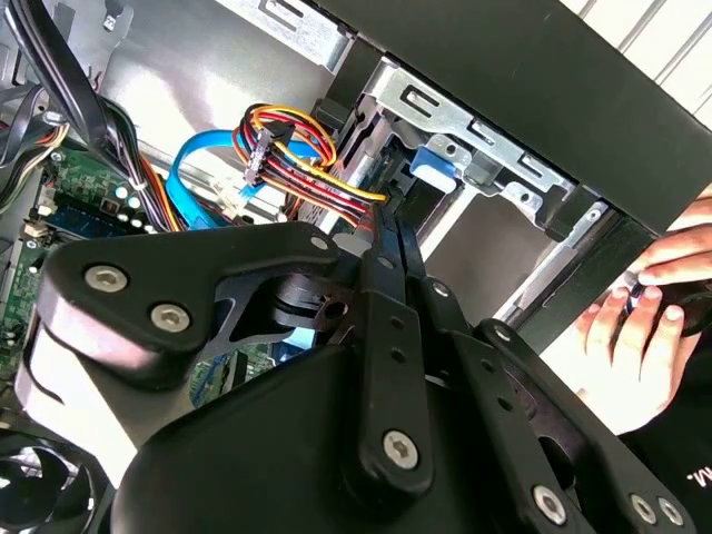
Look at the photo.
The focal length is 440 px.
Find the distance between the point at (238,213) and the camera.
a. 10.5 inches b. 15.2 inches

a

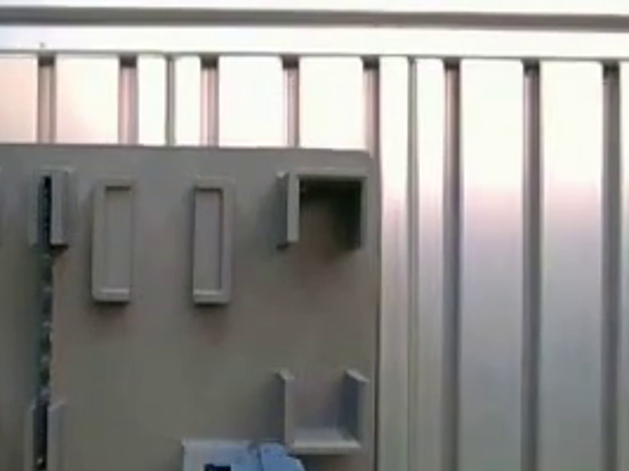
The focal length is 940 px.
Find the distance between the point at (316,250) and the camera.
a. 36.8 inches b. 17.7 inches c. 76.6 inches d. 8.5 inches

b

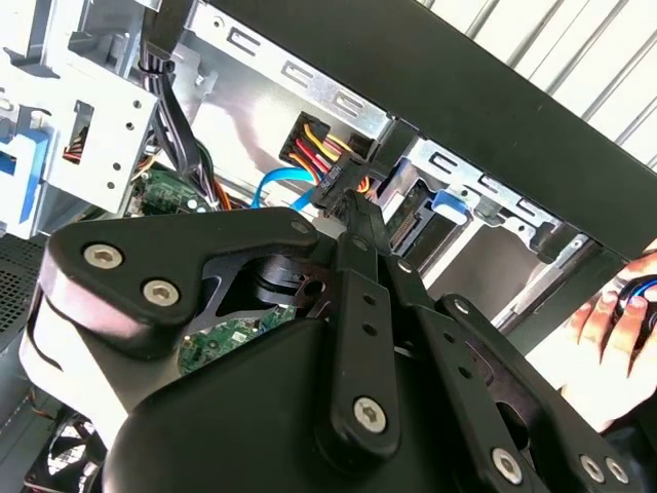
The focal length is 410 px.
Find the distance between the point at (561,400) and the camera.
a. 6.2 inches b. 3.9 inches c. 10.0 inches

b

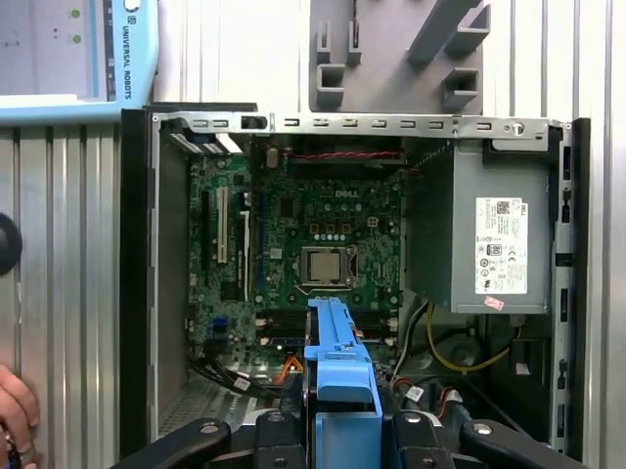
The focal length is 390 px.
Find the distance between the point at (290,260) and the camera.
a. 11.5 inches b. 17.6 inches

b

